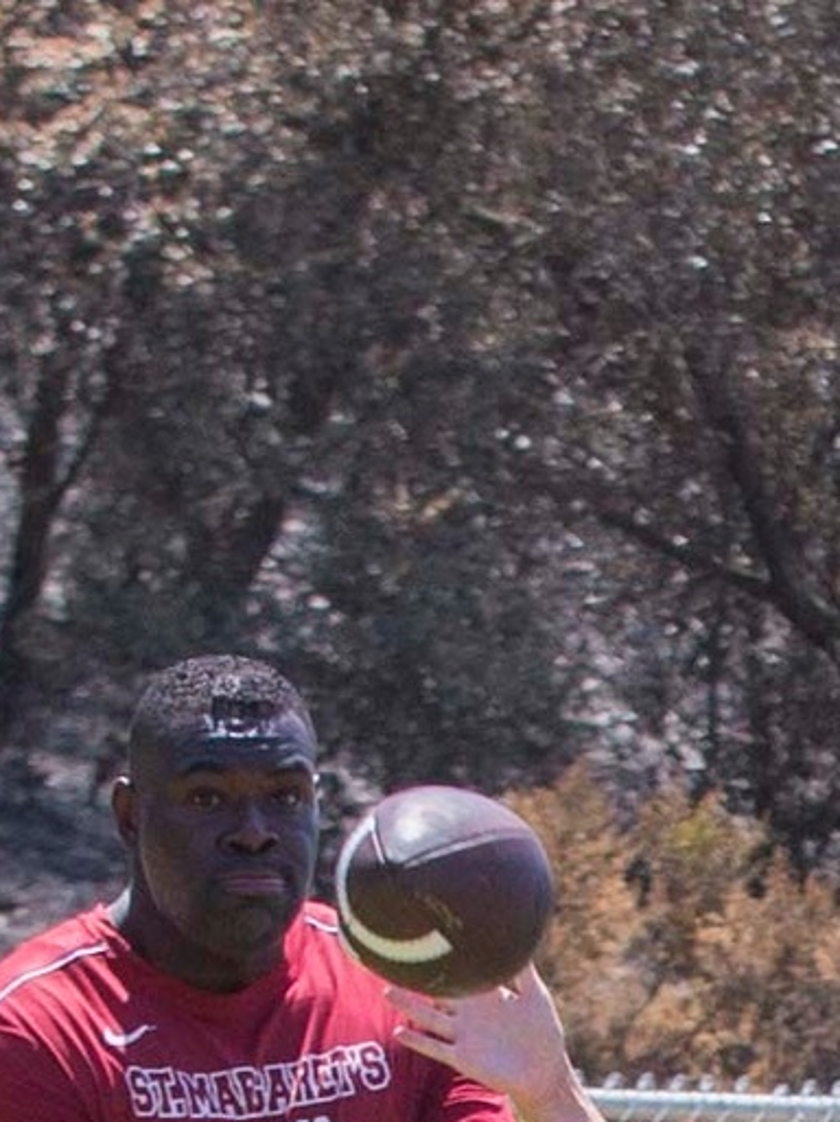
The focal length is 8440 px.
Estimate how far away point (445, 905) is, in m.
9.44
